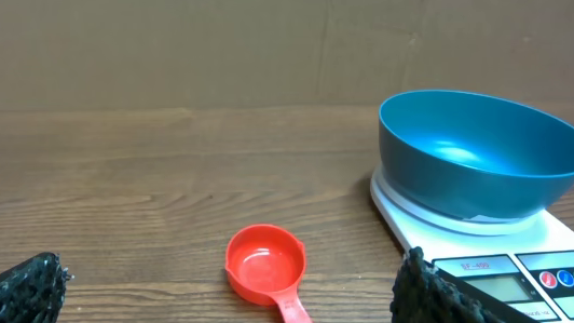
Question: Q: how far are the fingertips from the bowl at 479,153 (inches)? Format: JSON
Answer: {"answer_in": 15.3}

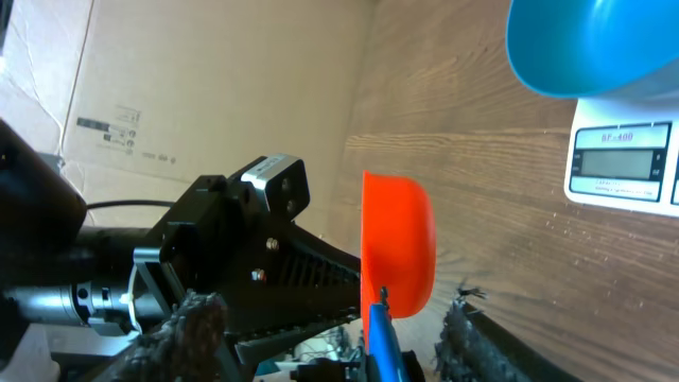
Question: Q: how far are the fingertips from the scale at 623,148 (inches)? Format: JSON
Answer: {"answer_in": 11.1}

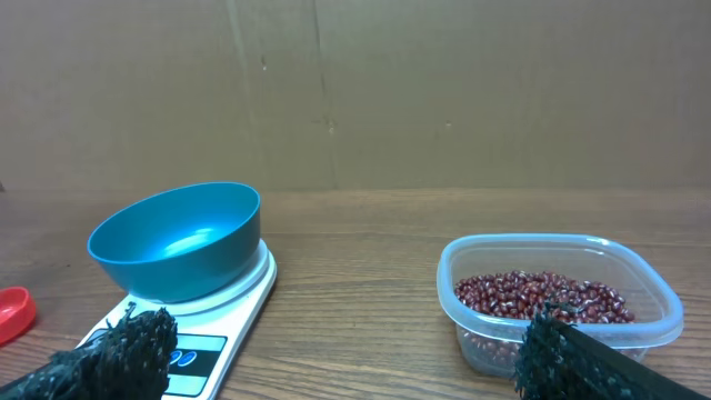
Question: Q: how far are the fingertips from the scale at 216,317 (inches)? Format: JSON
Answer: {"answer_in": 11.5}

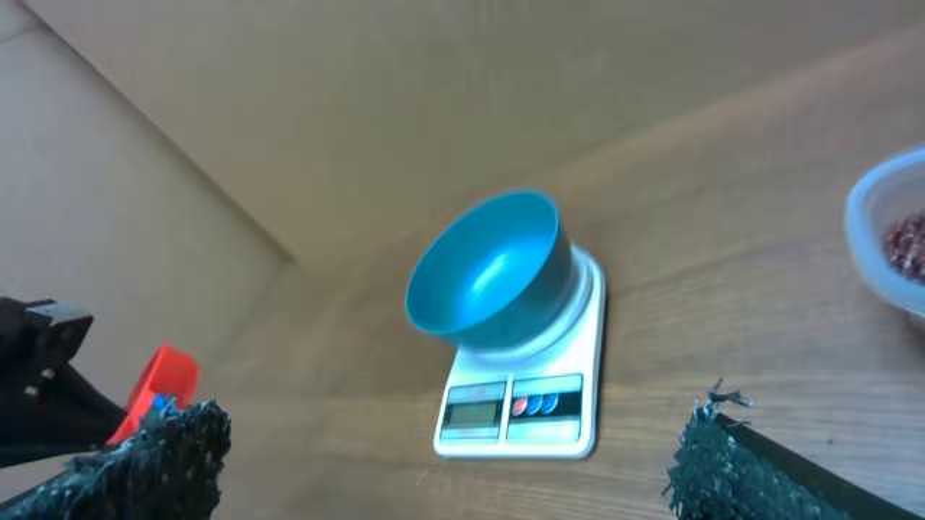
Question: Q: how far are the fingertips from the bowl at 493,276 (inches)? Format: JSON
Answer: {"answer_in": 15.9}

